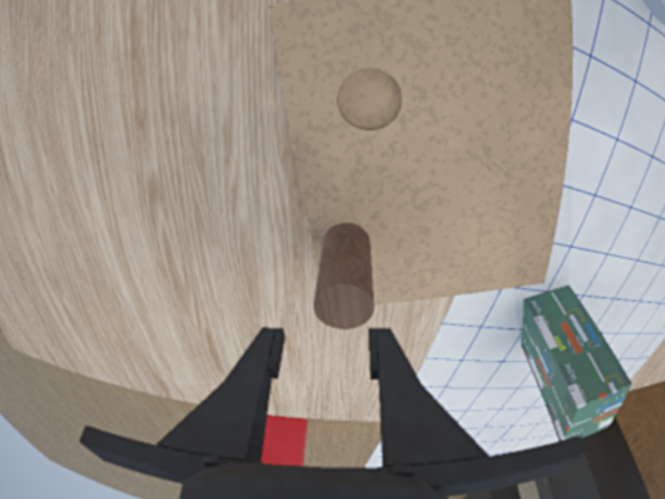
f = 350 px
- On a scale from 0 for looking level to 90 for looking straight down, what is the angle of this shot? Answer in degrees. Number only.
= 57
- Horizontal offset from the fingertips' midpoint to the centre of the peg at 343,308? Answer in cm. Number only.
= 2.7
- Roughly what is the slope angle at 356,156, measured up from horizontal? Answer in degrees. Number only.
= 0
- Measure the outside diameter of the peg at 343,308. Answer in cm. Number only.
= 2.7
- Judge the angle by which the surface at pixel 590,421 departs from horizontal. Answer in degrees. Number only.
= 0
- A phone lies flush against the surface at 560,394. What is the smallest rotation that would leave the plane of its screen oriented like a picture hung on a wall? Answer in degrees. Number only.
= 0
